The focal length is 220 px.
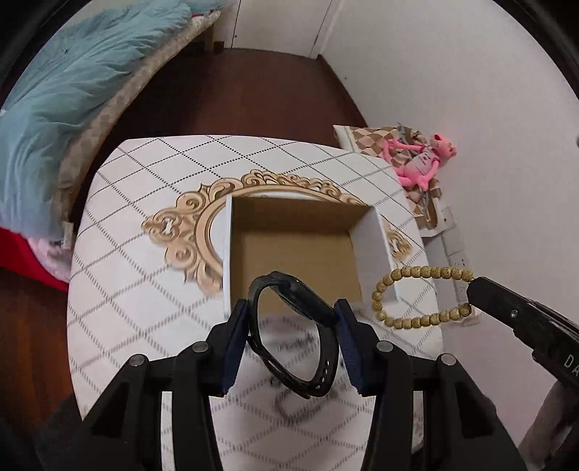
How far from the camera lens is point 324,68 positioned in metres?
1.532

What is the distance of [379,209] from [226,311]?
0.301 m

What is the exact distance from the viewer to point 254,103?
107.3cm

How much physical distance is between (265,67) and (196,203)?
5.587 feet

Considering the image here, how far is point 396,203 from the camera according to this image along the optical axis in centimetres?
37.6

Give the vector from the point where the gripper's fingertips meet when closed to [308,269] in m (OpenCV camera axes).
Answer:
(0.022, -0.006, 0.147)

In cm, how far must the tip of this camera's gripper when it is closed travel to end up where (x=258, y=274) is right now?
13.3

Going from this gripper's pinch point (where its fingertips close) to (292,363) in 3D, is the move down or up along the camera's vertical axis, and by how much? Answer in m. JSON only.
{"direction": "down", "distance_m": 0.100}

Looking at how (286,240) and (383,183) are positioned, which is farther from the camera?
(383,183)

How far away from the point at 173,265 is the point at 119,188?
16.0cm

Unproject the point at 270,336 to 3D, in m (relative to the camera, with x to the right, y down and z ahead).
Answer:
(-0.023, 0.102, 0.236)

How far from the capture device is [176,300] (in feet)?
0.733

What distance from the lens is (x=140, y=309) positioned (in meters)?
0.206

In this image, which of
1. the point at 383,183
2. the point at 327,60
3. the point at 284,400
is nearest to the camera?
the point at 284,400

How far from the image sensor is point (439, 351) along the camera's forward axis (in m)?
0.280

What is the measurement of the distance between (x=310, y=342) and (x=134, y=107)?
145.0 cm

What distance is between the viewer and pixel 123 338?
0.607 feet

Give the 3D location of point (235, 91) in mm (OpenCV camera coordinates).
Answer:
(-342, -951, 1093)

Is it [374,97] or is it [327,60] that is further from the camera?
[327,60]

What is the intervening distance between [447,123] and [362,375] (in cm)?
94.1

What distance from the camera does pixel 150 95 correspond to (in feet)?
3.029

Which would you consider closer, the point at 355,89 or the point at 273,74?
the point at 355,89

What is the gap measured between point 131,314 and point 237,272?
0.141 metres

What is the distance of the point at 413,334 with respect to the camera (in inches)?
11.07

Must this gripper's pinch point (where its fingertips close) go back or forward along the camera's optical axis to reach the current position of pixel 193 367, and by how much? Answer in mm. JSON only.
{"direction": "back", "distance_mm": 68}

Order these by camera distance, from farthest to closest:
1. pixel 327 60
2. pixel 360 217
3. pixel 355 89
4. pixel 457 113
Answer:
pixel 327 60, pixel 355 89, pixel 457 113, pixel 360 217

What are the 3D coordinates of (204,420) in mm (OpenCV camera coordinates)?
(-23, 47, 43)
